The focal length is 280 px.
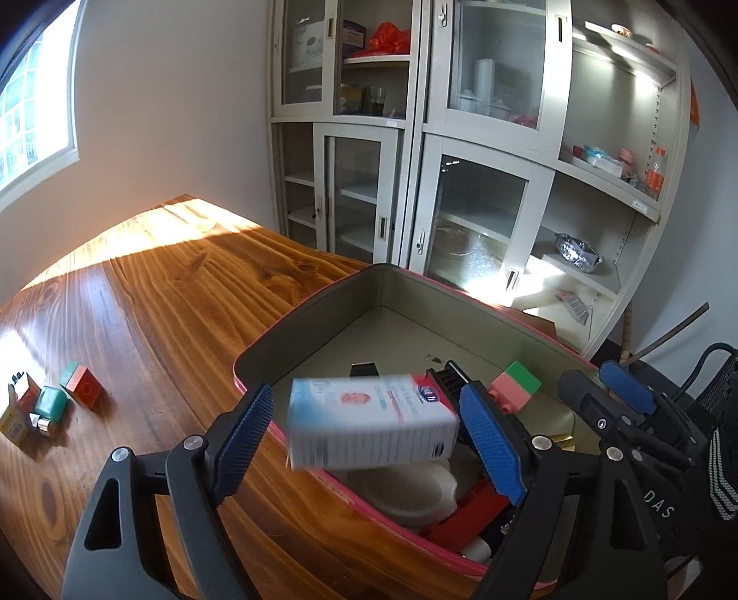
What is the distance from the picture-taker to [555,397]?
8.46 inches

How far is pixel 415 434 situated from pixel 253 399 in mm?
60

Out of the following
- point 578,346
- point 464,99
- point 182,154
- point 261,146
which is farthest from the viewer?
point 261,146

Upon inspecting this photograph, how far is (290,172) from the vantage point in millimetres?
1417

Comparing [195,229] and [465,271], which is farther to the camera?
[465,271]

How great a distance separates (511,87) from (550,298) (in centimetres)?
83.1

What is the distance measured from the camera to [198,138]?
949 mm

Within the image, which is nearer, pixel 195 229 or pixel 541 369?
pixel 541 369

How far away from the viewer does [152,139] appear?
77.7 cm

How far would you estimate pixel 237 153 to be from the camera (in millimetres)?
1142

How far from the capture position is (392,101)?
3.129ft

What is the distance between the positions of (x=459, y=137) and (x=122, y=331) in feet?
3.029

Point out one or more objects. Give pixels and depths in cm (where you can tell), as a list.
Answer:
- white round lid (406, 494)
- small orange carton (19, 411)
- red-and-green block (81, 385)
- pink-and-green block (517, 387): 19.0 cm
- white-and-blue carton (374, 422): 8.9 cm
- pink-edged metal tin (323, 314): 23.8 cm

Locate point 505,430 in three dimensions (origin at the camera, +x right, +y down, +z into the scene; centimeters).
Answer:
(4.5, 3.9, 7.7)

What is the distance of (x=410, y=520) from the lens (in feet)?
0.386

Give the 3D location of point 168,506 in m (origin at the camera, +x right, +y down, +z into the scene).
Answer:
(-0.141, 0.141, 0.129)

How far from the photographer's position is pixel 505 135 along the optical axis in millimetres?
629

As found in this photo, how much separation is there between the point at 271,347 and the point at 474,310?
172 mm
